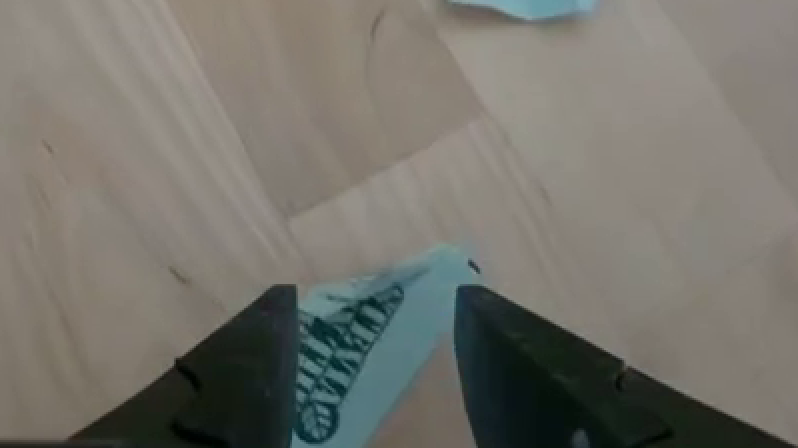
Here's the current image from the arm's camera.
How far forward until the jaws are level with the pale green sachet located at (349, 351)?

0.011 meters

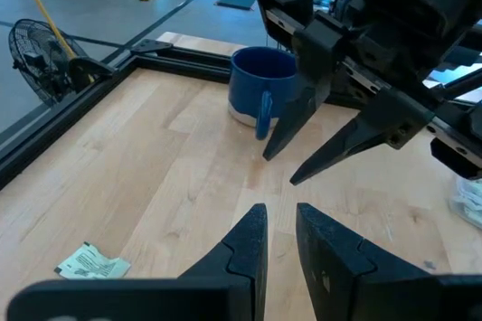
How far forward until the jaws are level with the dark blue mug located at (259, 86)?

0.299 meters

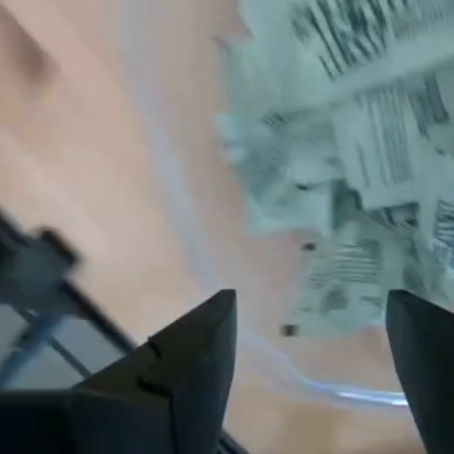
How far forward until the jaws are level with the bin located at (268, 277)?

0.070 meters

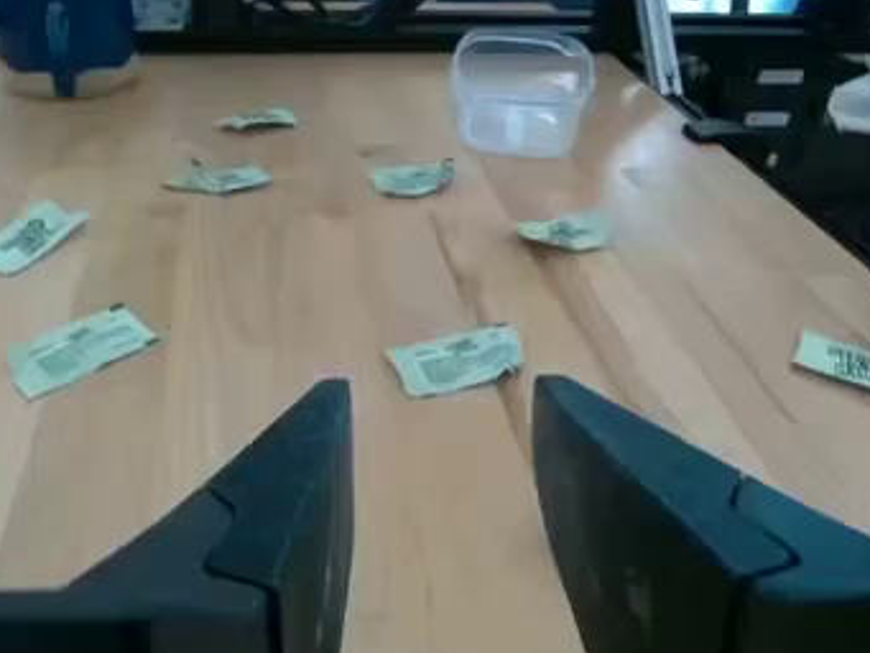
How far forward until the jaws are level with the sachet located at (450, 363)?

0.230 meters

